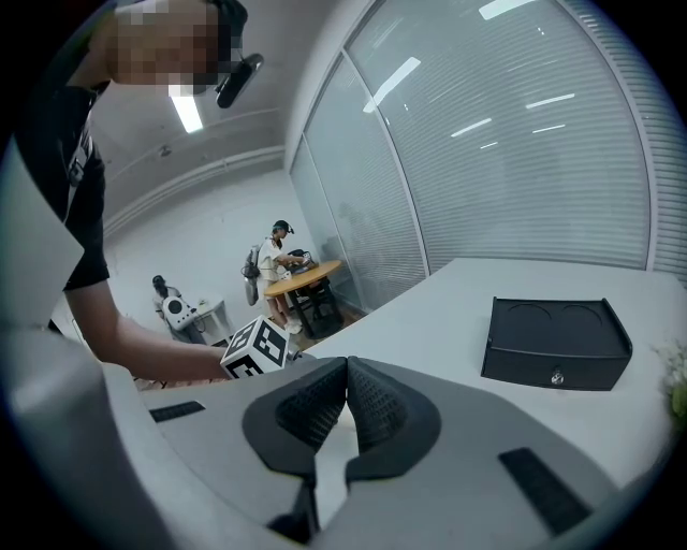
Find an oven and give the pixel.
No oven in this image
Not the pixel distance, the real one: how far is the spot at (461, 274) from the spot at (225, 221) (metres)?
3.49
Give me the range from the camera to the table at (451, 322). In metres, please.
0.37
